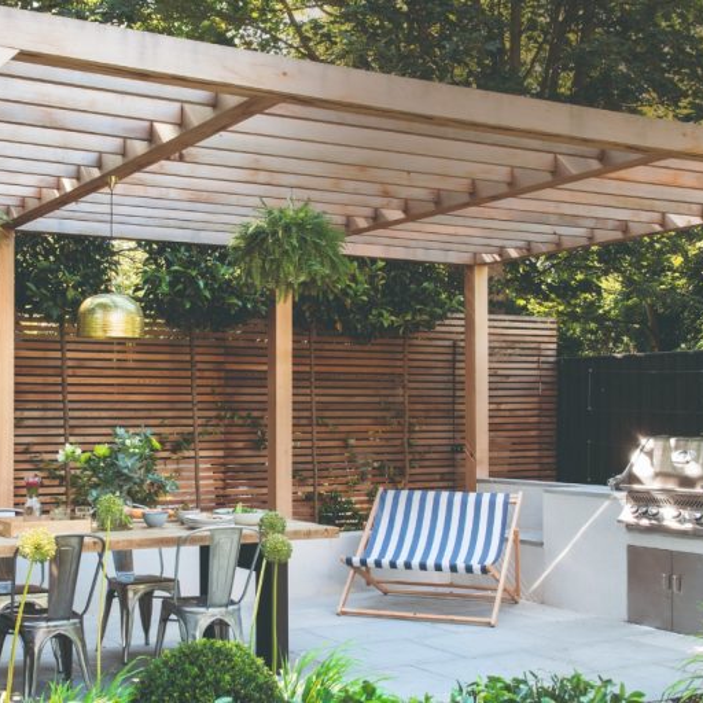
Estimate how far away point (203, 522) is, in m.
6.246
